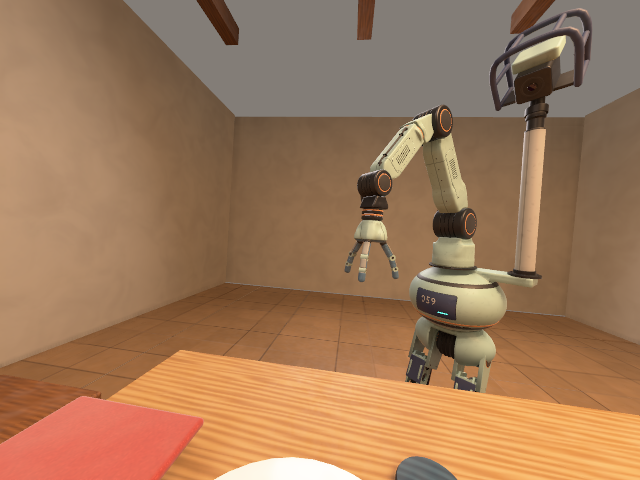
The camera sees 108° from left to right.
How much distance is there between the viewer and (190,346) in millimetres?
2123

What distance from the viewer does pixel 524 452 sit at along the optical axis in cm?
41.1

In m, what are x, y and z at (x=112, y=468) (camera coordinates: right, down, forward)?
(-0.241, 0.266, 0.274)

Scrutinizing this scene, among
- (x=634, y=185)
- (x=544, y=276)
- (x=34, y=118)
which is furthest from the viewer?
(x=544, y=276)

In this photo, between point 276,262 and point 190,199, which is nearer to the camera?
point 190,199

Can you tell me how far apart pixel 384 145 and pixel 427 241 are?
187.8 cm

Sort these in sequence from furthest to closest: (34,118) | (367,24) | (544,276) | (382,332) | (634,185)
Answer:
(544,276), (634,185), (382,332), (367,24), (34,118)

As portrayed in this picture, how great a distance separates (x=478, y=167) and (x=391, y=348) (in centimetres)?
349.9

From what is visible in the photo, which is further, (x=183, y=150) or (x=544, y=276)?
(x=544, y=276)

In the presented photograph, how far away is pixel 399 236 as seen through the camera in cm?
422.6

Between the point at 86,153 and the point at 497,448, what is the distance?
123.37 inches

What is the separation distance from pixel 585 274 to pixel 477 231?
5.106ft

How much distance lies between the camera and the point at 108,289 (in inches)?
93.34

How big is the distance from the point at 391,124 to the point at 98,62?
390.9 centimetres

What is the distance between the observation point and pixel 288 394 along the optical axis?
1.696 ft

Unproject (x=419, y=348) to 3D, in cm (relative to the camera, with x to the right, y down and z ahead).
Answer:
(44.6, 48.6, 105.5)

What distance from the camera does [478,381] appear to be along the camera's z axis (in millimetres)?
828

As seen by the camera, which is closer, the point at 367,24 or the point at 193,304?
the point at 367,24

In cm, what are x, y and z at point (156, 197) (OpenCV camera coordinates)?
(-199.2, -51.8, 286.9)

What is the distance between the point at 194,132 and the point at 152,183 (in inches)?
44.38

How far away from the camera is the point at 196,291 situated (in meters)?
3.757

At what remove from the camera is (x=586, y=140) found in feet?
12.168

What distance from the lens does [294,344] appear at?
90.19 inches
